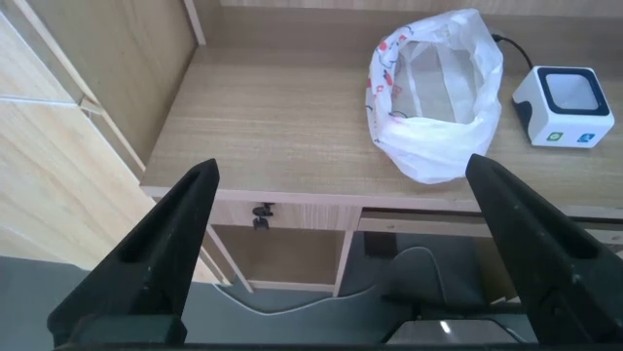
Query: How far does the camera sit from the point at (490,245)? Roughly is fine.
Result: 1038 millimeters
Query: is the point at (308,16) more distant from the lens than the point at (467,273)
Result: nope
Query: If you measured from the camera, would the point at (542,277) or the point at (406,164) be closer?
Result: the point at (542,277)
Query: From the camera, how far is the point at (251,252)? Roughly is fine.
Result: 968 millimeters
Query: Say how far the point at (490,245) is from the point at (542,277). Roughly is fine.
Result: 1099 millimeters
